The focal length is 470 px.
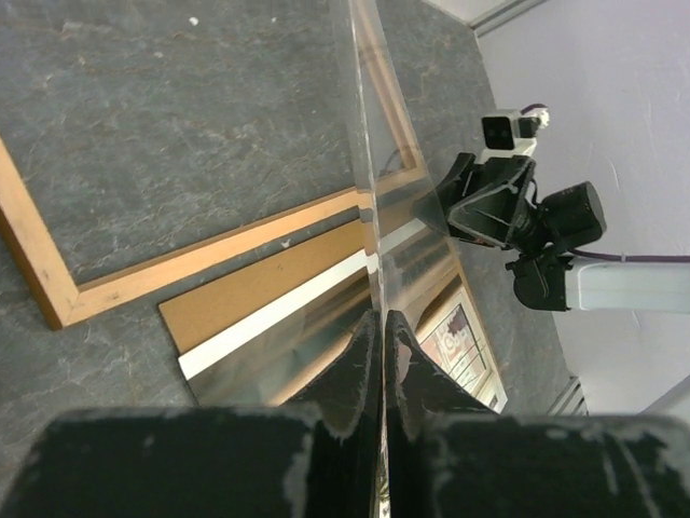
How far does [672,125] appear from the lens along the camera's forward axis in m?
0.72

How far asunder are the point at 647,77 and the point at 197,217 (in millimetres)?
775

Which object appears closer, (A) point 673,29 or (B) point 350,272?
(B) point 350,272

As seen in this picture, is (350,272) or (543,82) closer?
(350,272)

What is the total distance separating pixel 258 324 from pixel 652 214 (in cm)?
72.5

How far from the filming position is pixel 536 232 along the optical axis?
0.54 metres

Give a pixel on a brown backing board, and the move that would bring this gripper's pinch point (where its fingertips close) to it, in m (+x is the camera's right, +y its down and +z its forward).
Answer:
[249,286], offset (-0.088, 0.003, 0.233)

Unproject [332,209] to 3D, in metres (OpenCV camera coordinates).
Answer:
(-0.011, -0.047, 0.450)

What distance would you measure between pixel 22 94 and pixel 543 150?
0.81 m

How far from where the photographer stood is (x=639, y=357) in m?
0.81

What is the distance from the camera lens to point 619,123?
0.77 metres

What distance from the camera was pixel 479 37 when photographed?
2.999ft

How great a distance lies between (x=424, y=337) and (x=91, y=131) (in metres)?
0.38

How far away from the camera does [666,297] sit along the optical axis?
468mm

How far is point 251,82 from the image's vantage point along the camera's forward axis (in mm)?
436

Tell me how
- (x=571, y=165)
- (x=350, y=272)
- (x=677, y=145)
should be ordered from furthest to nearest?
(x=571, y=165)
(x=677, y=145)
(x=350, y=272)

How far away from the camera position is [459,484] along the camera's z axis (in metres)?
0.03

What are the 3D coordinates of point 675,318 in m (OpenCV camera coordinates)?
(0.578, 0.105, 0.757)
